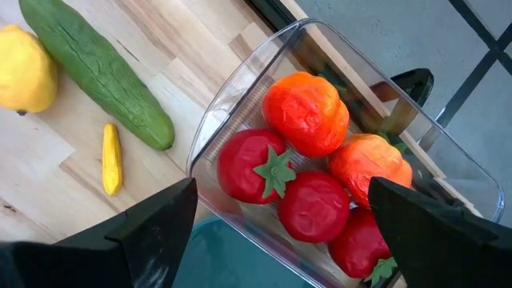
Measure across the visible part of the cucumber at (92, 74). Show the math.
Actual span ≈ 4.3 cm
Endpoints: (79, 87), (117, 52)
Span in pixels = √((117 - 79)² + (87 - 52)²) = 52 px
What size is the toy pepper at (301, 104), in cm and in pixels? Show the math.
Actual span ≈ 7.8 cm
Endpoints: (276, 81), (341, 143)
Span in pixels = √((341 - 276)² + (143 - 81)²) = 90 px
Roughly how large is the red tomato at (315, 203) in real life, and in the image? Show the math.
Actual span ≈ 6.4 cm
Endpoints: (301, 240), (327, 174)
Span in pixels = √((327 - 301)² + (240 - 174)²) = 71 px
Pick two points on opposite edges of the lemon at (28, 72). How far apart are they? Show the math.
Actual span ≈ 6.3 cm
Endpoints: (28, 33), (28, 111)
Span in pixels = 111 - 33 = 78 px
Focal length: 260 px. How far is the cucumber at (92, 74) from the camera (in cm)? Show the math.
Depth = focal length × actual span / span in pixels = 260 × 4.3 / 52 = 21.5 cm
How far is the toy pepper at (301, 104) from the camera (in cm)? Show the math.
Depth = focal length × actual span / span in pixels = 260 × 7.8 / 90 = 22.5 cm
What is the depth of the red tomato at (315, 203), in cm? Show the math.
Depth = focal length × actual span / span in pixels = 260 × 6.4 / 71 = 23.4 cm
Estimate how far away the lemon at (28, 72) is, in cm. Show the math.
Depth = focal length × actual span / span in pixels = 260 × 6.3 / 78 = 21.0 cm
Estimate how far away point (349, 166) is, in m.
0.23
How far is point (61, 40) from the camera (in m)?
0.21
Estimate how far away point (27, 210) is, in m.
0.23
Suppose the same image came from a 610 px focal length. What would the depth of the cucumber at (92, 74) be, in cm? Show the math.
Depth = focal length × actual span / span in pixels = 610 × 4.3 / 52 = 50.4 cm
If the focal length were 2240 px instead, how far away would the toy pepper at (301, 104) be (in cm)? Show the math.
Depth = focal length × actual span / span in pixels = 2240 × 7.8 / 90 = 194.1 cm
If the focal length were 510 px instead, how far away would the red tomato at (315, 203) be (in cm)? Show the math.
Depth = focal length × actual span / span in pixels = 510 × 6.4 / 71 = 46.0 cm
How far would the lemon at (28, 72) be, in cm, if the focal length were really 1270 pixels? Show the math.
Depth = focal length × actual span / span in pixels = 1270 × 6.3 / 78 = 102.6 cm
